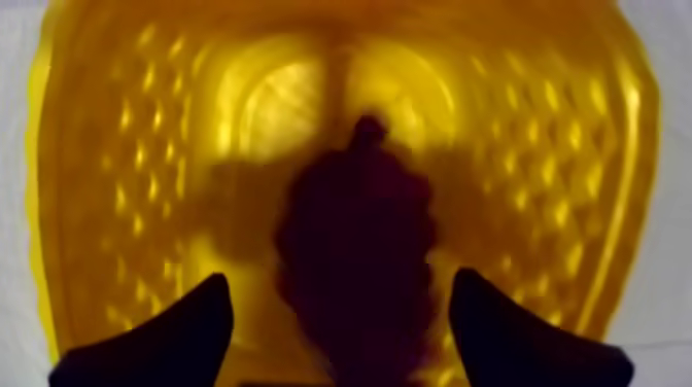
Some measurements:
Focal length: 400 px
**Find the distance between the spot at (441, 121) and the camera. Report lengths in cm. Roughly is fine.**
18 centimetres

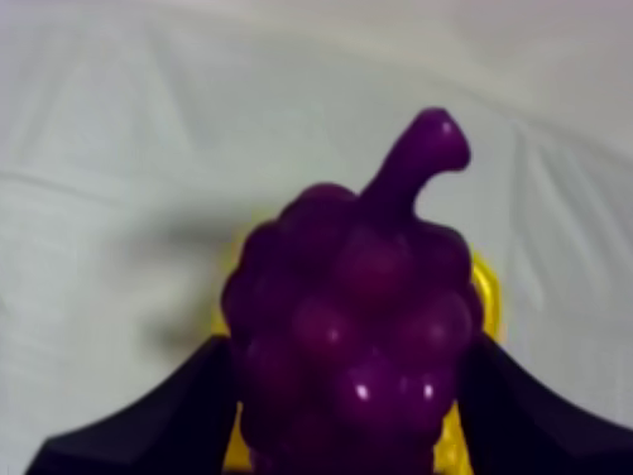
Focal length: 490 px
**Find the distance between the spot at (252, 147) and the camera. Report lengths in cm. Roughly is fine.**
40 centimetres

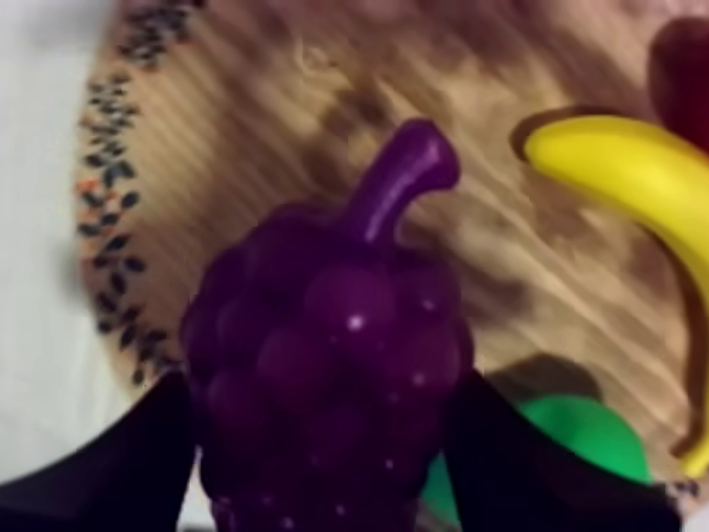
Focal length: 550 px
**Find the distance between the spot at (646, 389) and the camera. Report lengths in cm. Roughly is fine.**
18 centimetres

